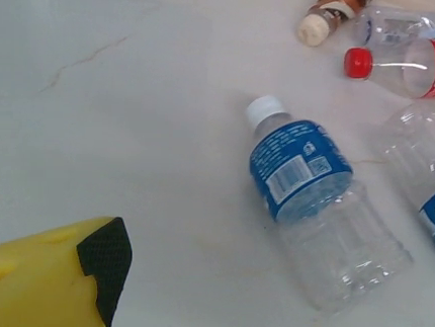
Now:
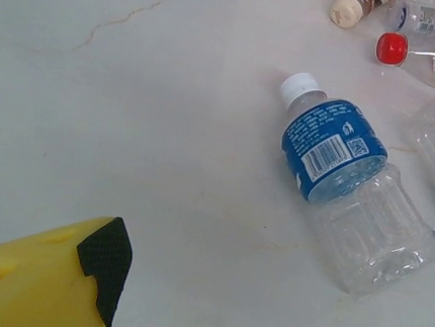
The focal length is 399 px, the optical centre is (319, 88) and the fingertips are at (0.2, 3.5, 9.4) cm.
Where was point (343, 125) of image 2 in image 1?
[304, 145]
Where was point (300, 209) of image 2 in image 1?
[270, 231]
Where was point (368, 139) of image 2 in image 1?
[331, 156]
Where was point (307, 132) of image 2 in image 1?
[270, 155]
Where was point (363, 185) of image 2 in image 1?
[327, 203]
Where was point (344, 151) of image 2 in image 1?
[306, 171]
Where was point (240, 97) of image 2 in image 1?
[208, 125]
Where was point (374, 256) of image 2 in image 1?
[341, 273]
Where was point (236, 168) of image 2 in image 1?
[205, 196]
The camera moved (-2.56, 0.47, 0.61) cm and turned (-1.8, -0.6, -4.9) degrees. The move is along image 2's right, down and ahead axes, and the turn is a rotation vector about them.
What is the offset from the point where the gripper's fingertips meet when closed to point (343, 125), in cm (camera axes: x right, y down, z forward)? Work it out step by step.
Match in image 1: (304, 145)
Lens distortion: small
Without the rotation = (304, 145) rotated by (1.8, 0.6, 4.9) degrees = (304, 131)
Disparity in x = 304 − 343 = -39 px
Pixels from centre = 304 − 319 = -15 px
Depth = (focal length × move right − pixels from centre × move ahead) ÷ disparity = (399 × (-2.56) − (-15) × 0.61) ÷ (-39) = (-1021.44 − (-9.15)) ÷ (-39) = -1012.29 ÷ (-39) = 26.0 cm
Right of the camera = (x − centre x) × depth ÷ focal length = (343 − 319) × 26.0 ÷ 399 = 1.6 cm
Down from the camera = (y − centre y) × depth ÷ focal length = (125 − 88) × 26.0 ÷ 399 = 2.4 cm
Offset = (right, down, depth) − fingertips = (1.6, 2.4, 26.0) − (0.2, 3.5, 9.4) = (1.4, -1.1, 16.6) cm
Would closing now pinch that exact spot? no
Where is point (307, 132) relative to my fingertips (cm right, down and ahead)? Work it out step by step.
Match in image 1: (270, 155)
Lens distortion: small
Without the rotation = (270, 155) rotated by (1.8, 0.6, 4.9) degrees = (269, 138)
Disparity in x = 269 − 307 = -38 px
Pixels from centre = 269 − 319 = -50 px
Depth = (focal length × move right − pixels from centre × move ahead) ÷ disparity = (399 × (-2.56) − (-50) × 0.61) ÷ (-38) = (-1021.44 − (-30.5)) ÷ (-38) = -990.94 ÷ (-38) = 26.1 cm
Right of the camera = (x − centre x) × depth ÷ focal length = (307 − 319) × 26.1 ÷ 399 = -0.8 cm
Down from the camera = (y − centre y) × depth ÷ focal length = (132 − 88) × 26.1 ÷ 399 = 2.9 cm
Offset = (right, down, depth) − fingertips = (-0.8, 2.9, 26.1) − (0.2, 3.5, 9.4) = (-1.0, -0.6, 16.7) cm
Would closing now pinch that exact spot? no
